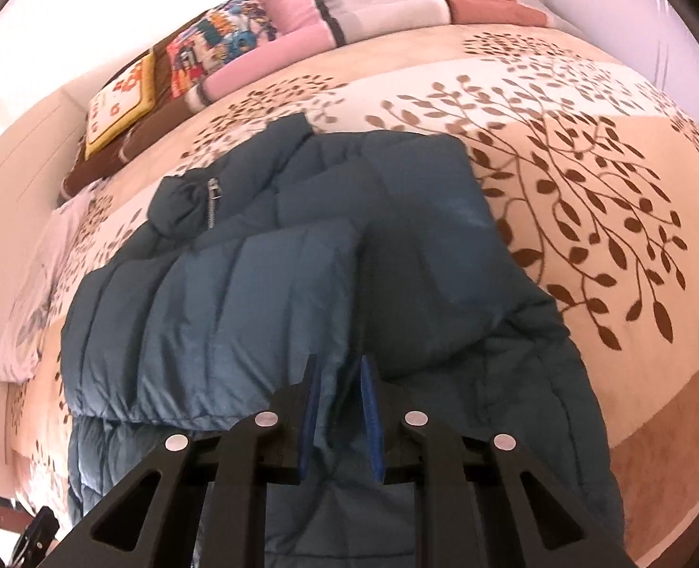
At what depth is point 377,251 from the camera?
7.28 inches

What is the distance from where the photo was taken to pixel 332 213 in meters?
0.21

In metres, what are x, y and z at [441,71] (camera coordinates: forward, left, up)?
(0.370, -0.155, 0.350)

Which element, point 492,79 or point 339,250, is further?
point 492,79

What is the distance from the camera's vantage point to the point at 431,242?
0.18 metres

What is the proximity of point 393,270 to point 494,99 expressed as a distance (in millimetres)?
320

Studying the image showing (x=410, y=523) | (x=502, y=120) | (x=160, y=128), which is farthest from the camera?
(x=160, y=128)

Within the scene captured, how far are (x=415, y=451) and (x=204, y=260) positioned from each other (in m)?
0.20

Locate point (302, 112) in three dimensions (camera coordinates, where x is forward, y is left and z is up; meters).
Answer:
(0.329, 0.059, 0.223)

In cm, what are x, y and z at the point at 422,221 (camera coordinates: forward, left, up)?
(18.6, -4.8, 4.1)

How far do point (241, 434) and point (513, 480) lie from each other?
6.8 centimetres

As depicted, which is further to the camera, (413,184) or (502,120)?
(502,120)

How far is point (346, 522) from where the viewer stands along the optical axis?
112 mm

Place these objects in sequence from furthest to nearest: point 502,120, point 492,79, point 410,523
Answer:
point 492,79, point 502,120, point 410,523

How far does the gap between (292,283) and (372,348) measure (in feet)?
0.20

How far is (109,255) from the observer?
0.40 meters

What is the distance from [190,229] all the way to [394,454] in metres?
0.32

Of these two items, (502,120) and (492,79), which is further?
(492,79)

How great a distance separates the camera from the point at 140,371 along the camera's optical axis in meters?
0.18

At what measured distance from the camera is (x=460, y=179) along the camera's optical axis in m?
0.19

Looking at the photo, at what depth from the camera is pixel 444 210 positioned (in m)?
0.18

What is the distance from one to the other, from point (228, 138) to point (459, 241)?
0.46 m

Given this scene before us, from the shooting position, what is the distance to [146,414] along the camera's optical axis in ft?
0.58
